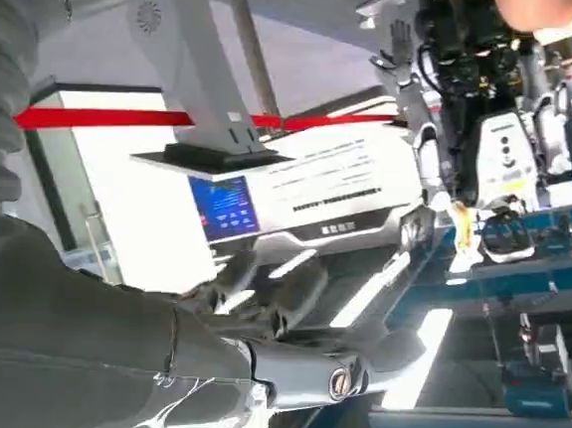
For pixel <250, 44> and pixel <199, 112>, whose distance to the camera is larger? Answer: I'd go with pixel <250, 44>.
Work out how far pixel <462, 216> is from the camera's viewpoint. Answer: Approximately 1.89 metres.
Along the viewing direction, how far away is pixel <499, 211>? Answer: Somewhere near 1.85 metres.
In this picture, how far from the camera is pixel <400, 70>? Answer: About 1.81 metres.
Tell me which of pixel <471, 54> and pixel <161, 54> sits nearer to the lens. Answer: It looks like pixel <161, 54> is nearer.
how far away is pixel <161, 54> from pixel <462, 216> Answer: Looks like 1.38 metres.
